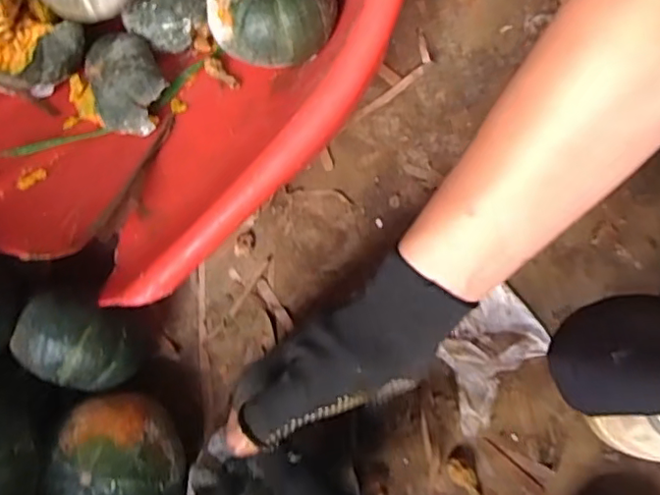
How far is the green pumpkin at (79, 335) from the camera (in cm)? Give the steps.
Edge pixels: (19, 315), (142, 366)
Real size ≈ 9.4 cm
Size in the image = √((142 - 19)² + (366 - 315)²) = 133 px
Focal length ≈ 580 px
Depth = focal length × real size / size in the image = 580 × 9.4 / 133 = 41.0 cm
